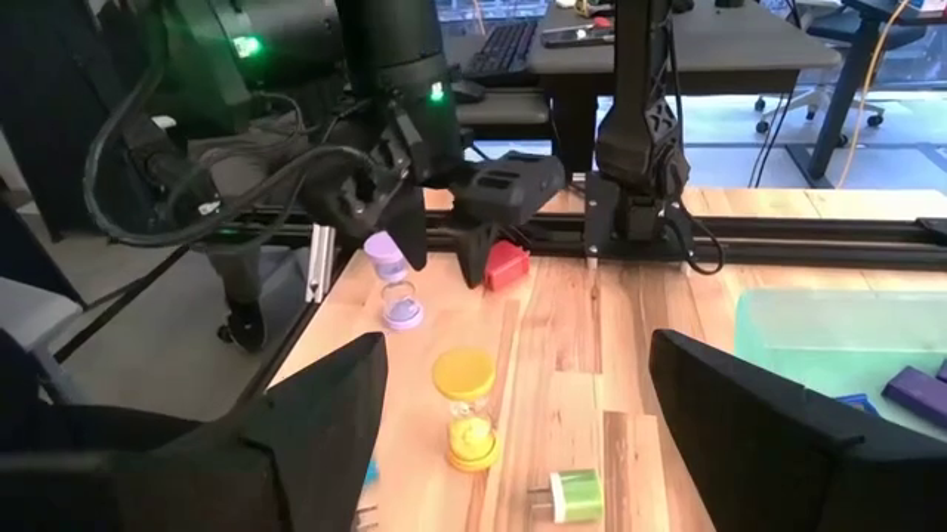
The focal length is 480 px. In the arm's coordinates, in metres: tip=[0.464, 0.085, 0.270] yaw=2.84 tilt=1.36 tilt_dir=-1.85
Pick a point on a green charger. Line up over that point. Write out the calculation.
Green charger: at (571, 492)
Where the gripper would land: below the picture
Offset right in the picture: about 0.028 m
Offset up in the picture: about 0.110 m
Picture right, in the arm's axes = (cos(yaw), sin(yaw)) = (cos(2.84), sin(2.84)) = (-0.955, 0.297)
Picture up, in the arm's axes = (-sin(yaw), cos(yaw)) = (-0.297, -0.955)
Move = offset right * picture right + offset up * picture up = 0.028 * (-0.955, 0.297) + 0.110 * (-0.297, -0.955) = (-0.059, -0.097) m
New position = tip + move = (0.464, 0.085) + (-0.059, -0.097) = (0.405, -0.012) m
Length of the move = sqrt((-0.059)^2 + (-0.097)^2) = 0.114 m
Lined up before the move (within 0.02 m)? 0.114 >= 0.02, so no
